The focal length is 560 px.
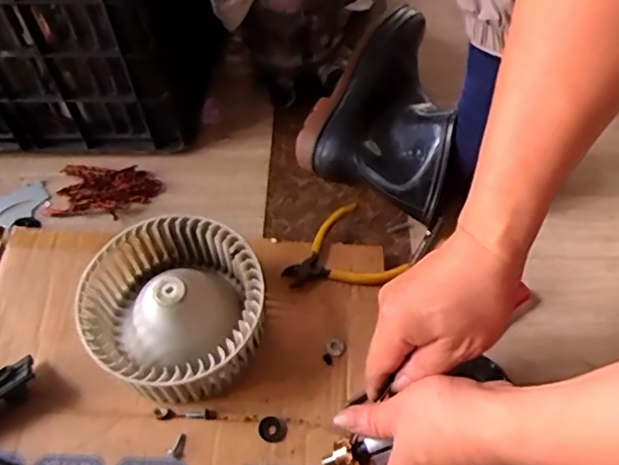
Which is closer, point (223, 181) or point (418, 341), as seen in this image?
point (418, 341)

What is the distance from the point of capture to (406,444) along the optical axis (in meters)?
0.35

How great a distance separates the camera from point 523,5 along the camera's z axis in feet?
1.11

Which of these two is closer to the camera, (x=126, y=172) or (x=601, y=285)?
(x=601, y=285)

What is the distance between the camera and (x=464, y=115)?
53.5cm

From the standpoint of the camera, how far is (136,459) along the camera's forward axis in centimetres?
43.7

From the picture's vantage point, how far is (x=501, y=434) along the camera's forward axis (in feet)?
0.98

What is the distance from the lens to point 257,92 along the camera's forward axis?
0.74m

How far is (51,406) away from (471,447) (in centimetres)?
33.8

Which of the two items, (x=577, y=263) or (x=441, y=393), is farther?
(x=577, y=263)

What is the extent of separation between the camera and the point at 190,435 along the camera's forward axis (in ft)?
1.45

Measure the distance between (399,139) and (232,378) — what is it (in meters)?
0.29

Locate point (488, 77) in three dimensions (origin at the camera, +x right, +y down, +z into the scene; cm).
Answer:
(16.8, -14.6, 52.5)

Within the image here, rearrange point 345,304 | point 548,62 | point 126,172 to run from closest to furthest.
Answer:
point 548,62 < point 345,304 < point 126,172

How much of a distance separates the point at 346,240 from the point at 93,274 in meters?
0.25

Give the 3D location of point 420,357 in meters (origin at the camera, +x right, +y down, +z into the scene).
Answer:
(0.072, 0.081, 0.362)

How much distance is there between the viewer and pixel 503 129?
0.35 meters

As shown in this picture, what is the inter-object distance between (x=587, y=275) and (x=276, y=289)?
304 mm

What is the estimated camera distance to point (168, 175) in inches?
24.99

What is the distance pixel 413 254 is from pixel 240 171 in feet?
0.72

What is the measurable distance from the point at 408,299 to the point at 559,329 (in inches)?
8.73

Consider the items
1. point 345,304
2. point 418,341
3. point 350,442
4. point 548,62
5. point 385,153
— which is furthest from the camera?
point 385,153

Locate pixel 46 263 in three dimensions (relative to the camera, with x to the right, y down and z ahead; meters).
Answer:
(-0.245, 0.029, 0.521)
